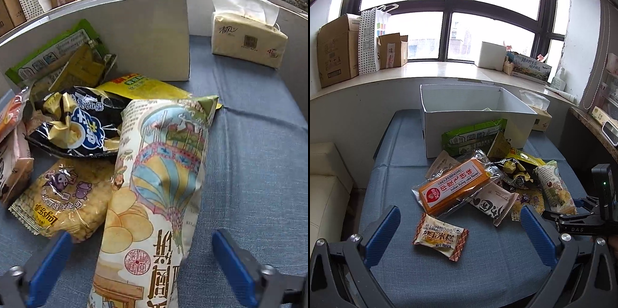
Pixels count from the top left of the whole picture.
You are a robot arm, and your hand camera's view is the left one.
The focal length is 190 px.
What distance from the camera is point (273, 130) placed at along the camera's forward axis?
178 millimetres

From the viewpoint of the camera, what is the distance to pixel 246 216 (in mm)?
128

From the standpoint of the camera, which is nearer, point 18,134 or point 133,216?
point 133,216

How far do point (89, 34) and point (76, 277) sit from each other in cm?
24.5

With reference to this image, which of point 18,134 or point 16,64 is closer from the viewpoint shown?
point 18,134

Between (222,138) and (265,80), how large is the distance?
0.169m

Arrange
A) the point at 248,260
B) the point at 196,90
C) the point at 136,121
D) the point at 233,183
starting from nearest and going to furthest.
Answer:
the point at 248,260, the point at 136,121, the point at 233,183, the point at 196,90

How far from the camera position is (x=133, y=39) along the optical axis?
194 mm

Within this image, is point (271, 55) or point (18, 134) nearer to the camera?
point (18, 134)

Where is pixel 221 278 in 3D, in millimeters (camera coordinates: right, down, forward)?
(49, 83, 102)

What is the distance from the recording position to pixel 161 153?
0.093 metres

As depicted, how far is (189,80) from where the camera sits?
241mm

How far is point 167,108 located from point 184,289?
0.386 feet

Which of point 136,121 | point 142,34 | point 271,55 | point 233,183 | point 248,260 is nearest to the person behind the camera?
point 248,260

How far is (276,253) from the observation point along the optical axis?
0.348ft

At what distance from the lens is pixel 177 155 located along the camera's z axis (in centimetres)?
9.7

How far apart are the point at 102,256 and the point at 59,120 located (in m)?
0.122

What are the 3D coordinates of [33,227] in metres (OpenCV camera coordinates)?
(-0.093, 0.054, 0.114)

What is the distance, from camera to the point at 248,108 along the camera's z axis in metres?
0.201

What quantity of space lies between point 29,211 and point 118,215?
97 mm

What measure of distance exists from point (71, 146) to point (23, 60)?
184mm

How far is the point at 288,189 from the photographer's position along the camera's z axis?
0.137m

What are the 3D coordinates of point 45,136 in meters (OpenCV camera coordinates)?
(-0.082, -0.016, 0.126)
